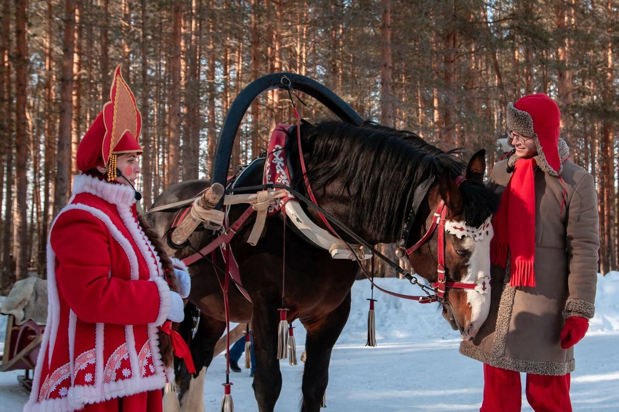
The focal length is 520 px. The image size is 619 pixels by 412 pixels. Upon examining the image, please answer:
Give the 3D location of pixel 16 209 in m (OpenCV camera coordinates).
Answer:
(-6.12, 0.07, 10.88)

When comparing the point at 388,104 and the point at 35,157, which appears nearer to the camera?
the point at 388,104

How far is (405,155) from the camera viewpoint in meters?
2.54

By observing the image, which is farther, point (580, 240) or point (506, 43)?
point (506, 43)

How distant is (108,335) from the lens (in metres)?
1.63

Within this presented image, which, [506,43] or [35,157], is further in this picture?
[35,157]

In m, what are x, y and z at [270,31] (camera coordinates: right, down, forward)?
(-0.96, -4.33, 12.89)

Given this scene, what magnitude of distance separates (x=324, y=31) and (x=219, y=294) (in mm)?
10048

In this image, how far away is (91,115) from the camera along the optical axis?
19.8 metres

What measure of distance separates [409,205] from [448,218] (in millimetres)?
238

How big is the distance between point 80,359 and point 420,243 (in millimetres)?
1485

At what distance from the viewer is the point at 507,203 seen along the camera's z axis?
241 cm

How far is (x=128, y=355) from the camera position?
165cm

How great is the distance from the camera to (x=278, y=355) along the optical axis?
8.59ft

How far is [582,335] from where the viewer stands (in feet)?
7.25

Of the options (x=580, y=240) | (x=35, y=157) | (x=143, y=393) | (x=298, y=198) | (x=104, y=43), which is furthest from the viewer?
(x=35, y=157)

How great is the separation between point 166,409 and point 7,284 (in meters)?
8.95

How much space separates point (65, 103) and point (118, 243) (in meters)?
9.14

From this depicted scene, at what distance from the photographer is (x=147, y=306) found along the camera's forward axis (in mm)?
1629

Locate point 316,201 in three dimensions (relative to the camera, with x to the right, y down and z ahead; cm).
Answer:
(4, -2, 274)

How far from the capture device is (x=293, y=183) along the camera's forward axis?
280cm

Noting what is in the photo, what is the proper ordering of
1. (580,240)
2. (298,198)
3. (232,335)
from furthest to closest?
(232,335) → (298,198) → (580,240)

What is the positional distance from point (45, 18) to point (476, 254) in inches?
558
